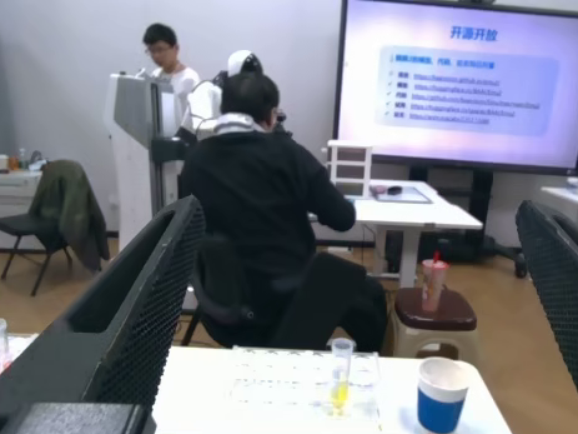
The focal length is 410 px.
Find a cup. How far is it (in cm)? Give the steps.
Location: (442, 389)
Edge pixels: (419, 395), (465, 397)
Span in the image = sqrt((465 - 419)^2 + (397 - 395)^2) = 46 px
True span: about 6.3 cm
Depth = focal length * true span / span in the image = 410 * 6.3 / 46 = 56.2 cm
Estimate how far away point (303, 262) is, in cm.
131.2
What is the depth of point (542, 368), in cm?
197.8
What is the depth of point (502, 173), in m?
3.458
